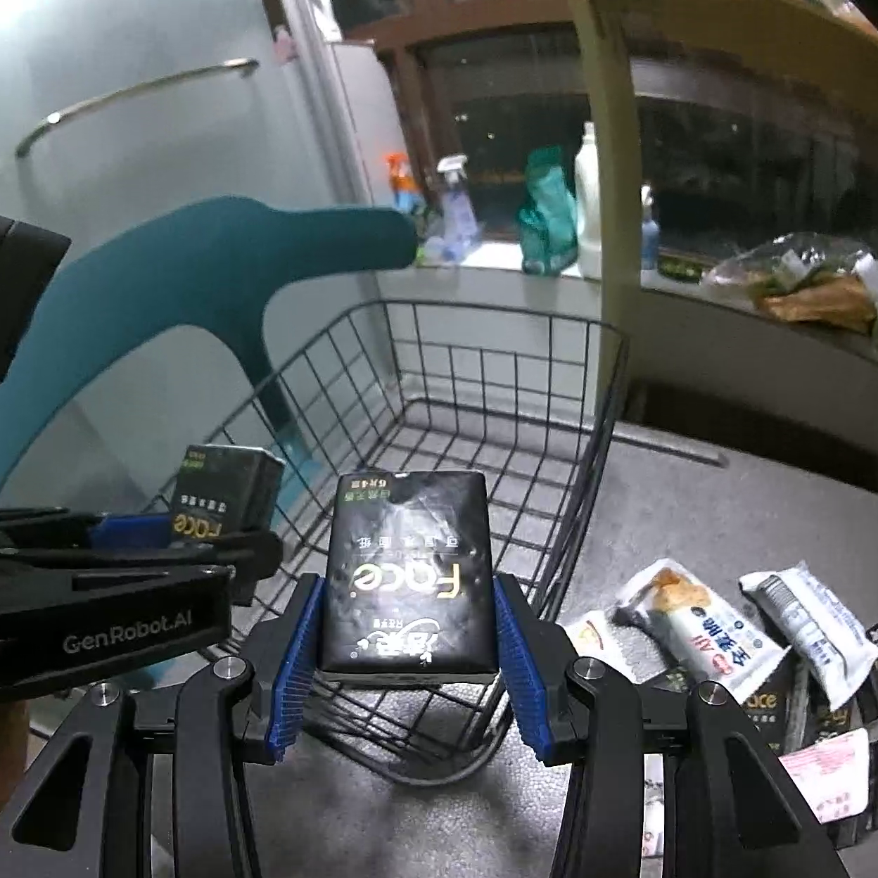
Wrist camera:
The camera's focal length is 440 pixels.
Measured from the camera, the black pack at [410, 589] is 11.4 centimetres away.
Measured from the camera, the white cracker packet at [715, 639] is 17.1 centimetres away.
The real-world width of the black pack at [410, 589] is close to 4.5 centimetres.
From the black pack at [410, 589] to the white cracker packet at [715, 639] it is 18.0 centimetres.
